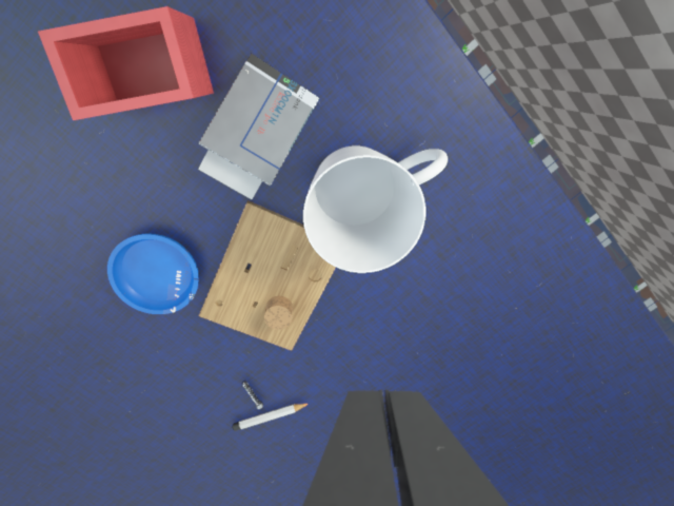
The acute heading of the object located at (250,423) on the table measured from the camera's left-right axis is 19 degrees.
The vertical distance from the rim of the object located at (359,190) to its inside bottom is 10 cm.
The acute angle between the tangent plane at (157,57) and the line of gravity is 90 degrees.
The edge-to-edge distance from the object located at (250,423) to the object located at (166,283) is 18 cm.
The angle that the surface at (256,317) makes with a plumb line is 90 degrees.
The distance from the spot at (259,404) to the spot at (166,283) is 19 cm.
